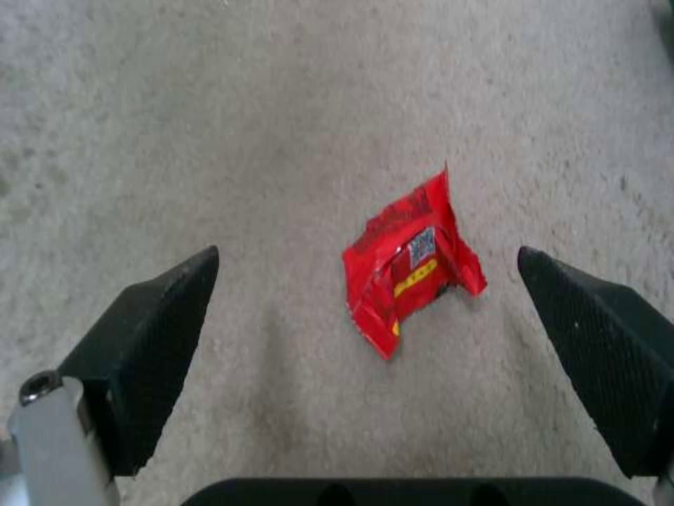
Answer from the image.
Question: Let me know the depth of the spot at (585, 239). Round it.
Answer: 0.17m

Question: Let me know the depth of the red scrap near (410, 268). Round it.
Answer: 0.15m

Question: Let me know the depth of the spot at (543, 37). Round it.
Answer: 0.21m

